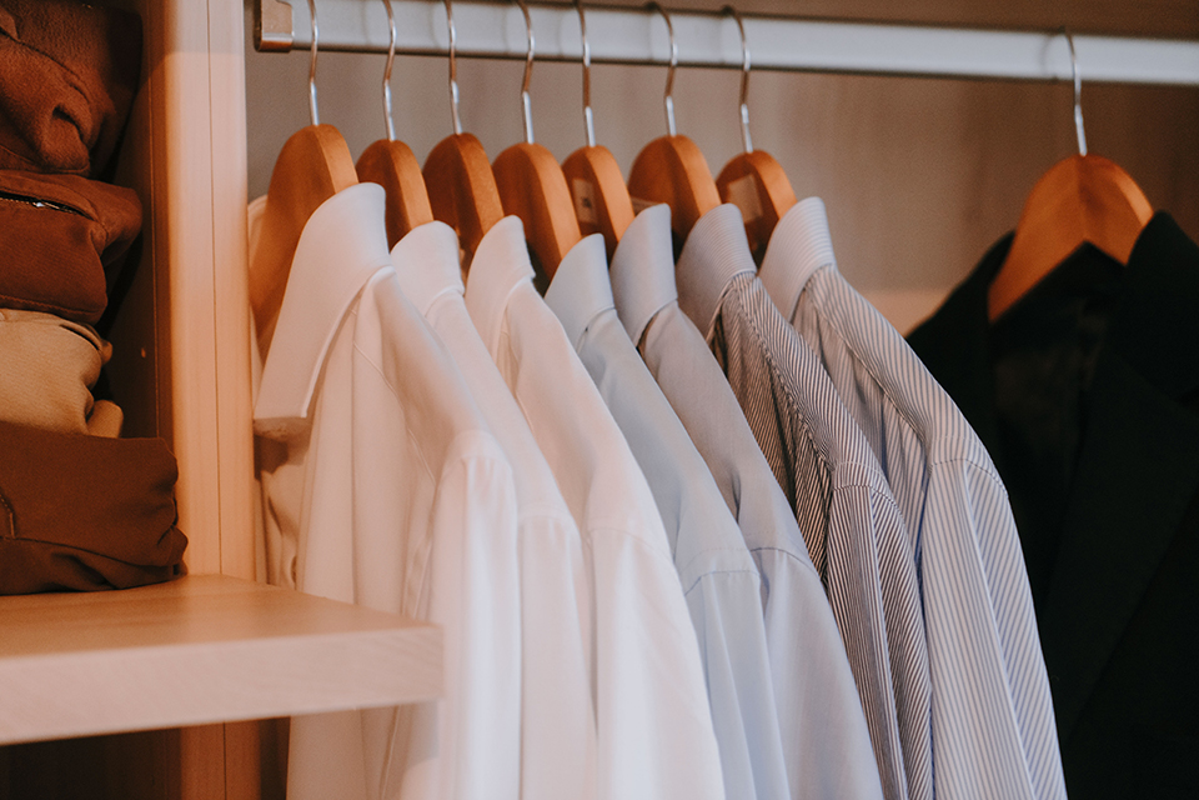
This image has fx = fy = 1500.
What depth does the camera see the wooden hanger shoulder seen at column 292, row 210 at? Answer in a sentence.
The camera is separated from the wooden hanger shoulder seen at column 292, row 210 by 86.1 centimetres.
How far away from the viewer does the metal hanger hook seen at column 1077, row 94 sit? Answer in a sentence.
The camera is separated from the metal hanger hook seen at column 1077, row 94 by 102.1 centimetres.
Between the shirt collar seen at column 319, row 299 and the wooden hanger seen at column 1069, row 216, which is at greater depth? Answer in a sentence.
Between the shirt collar seen at column 319, row 299 and the wooden hanger seen at column 1069, row 216, the greater distance from the camera belongs to the wooden hanger.
